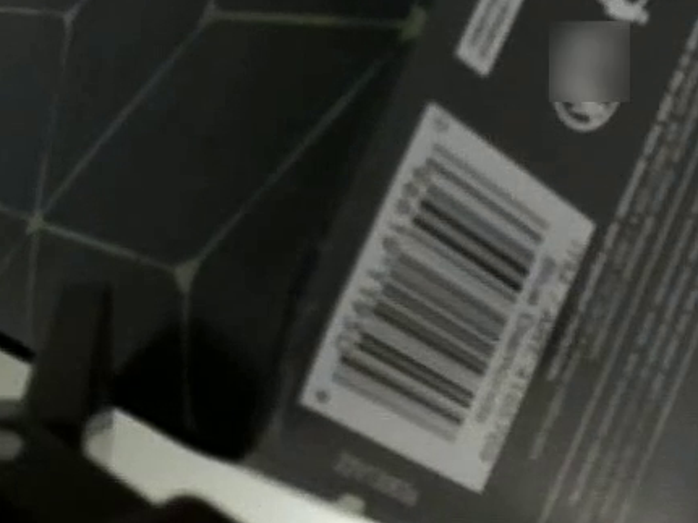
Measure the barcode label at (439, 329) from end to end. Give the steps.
Physical size ≈ 4.2 cm
Edge pixels: (387, 446), (514, 162)
Size in the image = √((514 - 387)² + (446 - 162)²) = 311 px
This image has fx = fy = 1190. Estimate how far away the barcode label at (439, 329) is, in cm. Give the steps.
Depth = focal length · physical size / size in the image = 1190 · 4.2 / 311 = 16.1 cm
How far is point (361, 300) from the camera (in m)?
0.15
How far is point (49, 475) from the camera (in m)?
0.11
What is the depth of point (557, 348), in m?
0.17
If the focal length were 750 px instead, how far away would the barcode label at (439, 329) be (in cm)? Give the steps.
Depth = focal length · physical size / size in the image = 750 · 4.2 / 311 = 10.1 cm
